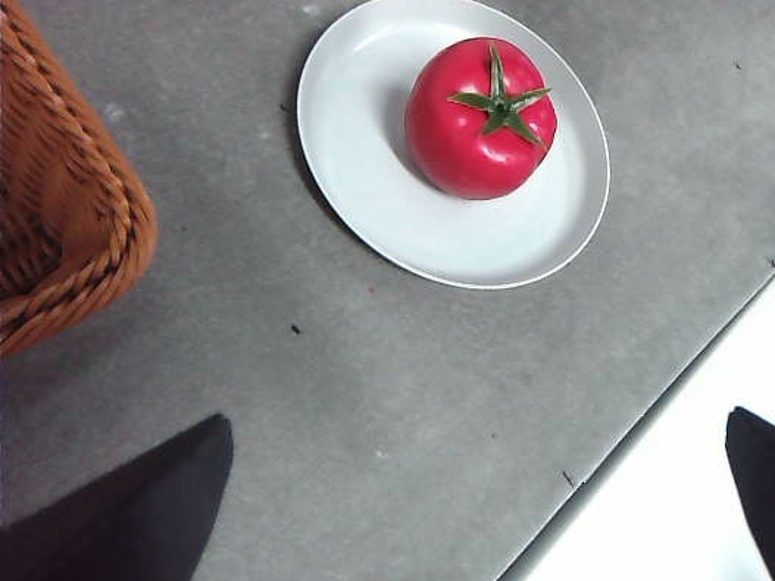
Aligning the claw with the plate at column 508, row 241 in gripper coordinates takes 1 cm right and 5 cm down.
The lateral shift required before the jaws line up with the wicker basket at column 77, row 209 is 16 cm left.
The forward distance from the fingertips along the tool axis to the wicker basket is 15 cm.
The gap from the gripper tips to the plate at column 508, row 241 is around 27 cm.
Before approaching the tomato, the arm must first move 0 cm left and 3 cm up.
